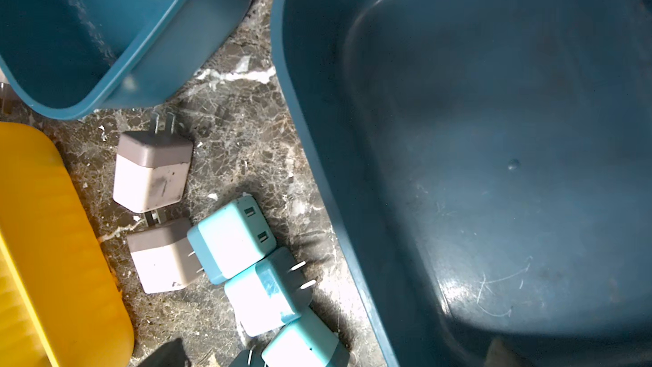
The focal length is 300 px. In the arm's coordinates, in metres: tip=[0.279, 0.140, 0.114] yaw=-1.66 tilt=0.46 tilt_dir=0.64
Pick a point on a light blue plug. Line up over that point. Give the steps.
Light blue plug: at (232, 238)
Going straight down, the gripper lands at: (359, 297)
Error right in the image ≈ -0.093 m
Error up in the image ≈ 0.003 m
Image right, in the arm's axes = (cos(yaw), sin(yaw)) = (cos(-1.66), sin(-1.66)) = (-0.089, -0.996)
Image up, in the arm's axes = (-sin(yaw), cos(yaw)) = (0.996, -0.089)
Move = error right × image right + error up × image up = -0.093 × (-0.089, -0.996) + 0.003 × (0.996, -0.089) = (0.011, 0.092) m
Goal = tip + move = (0.279, 0.140) + (0.011, 0.092) = (0.290, 0.232) m
Length of the move = √(0.011² + 0.092²) = 0.093 m
Lined up to begin with (within 0.02 m)? 0.093 ≥ 0.02, so no
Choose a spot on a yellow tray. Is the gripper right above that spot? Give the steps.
Yellow tray: at (16, 309)
Going straight down, the gripper lands at: (359, 297)
Error right in the image ≈ -0.362 m
Error up in the image ≈ -0.099 m
Image right, in the arm's axes = (cos(yaw), sin(yaw)) = (cos(-1.66), sin(-1.66)) = (-0.089, -0.996)
Image up, in the arm's axes = (-sin(yaw), cos(yaw)) = (0.996, -0.089)
Move = error right × image right + error up × image up = -0.362 × (-0.089, -0.996) + (-0.099) × (0.996, -0.089) = (-0.066, 0.369) m
Goal = tip + move = (0.279, 0.140) + (-0.066, 0.369) = (0.213, 0.509) m
Length of the move = √((-0.066)² + 0.369²) = 0.375 m
Lined up (within 0.02 m)? 0.375 ≥ 0.02, so no
